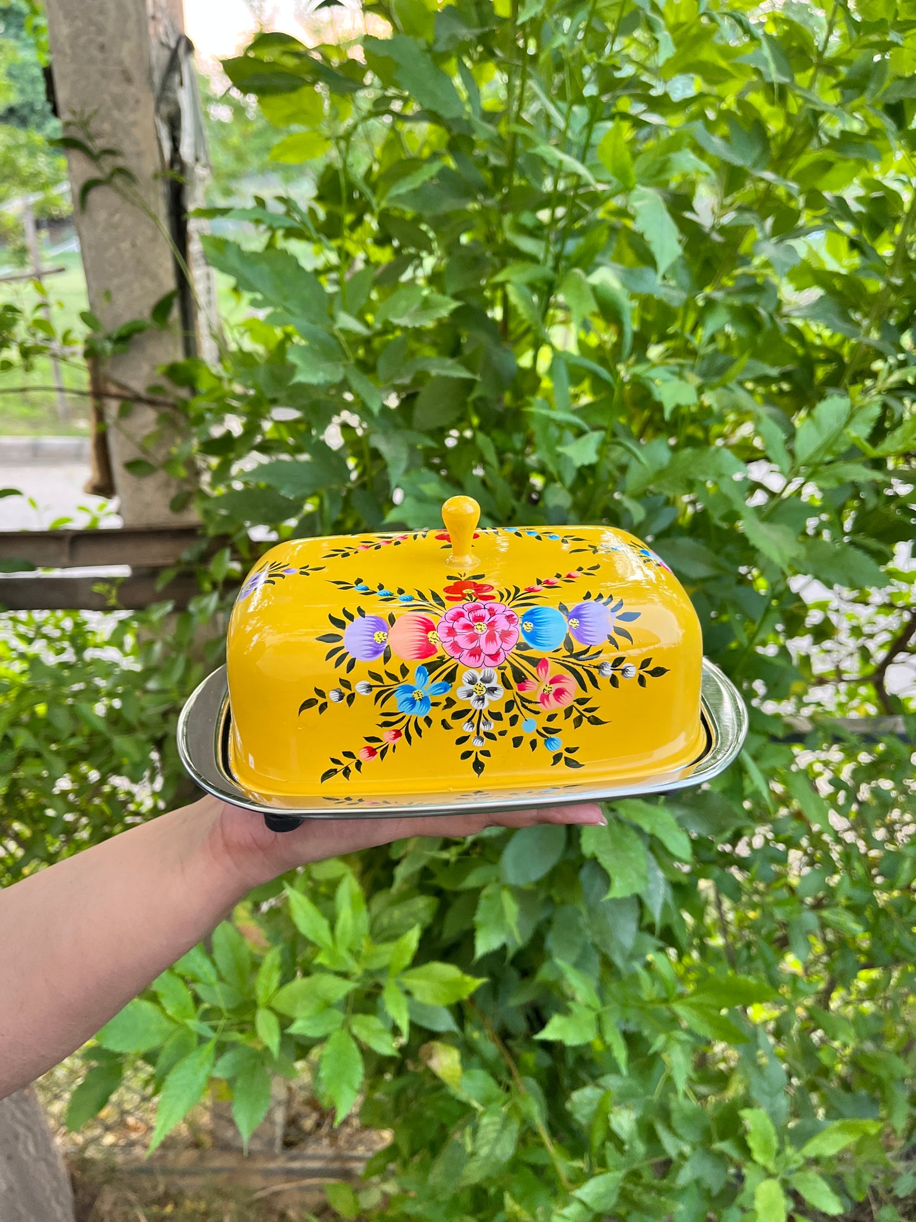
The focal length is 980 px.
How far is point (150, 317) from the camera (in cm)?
69.8
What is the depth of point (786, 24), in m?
0.482
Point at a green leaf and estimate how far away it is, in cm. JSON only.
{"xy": [270, 278], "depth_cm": 49.4}
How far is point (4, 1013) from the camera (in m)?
0.393
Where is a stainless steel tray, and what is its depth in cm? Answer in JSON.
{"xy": [291, 810], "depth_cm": 39.0}
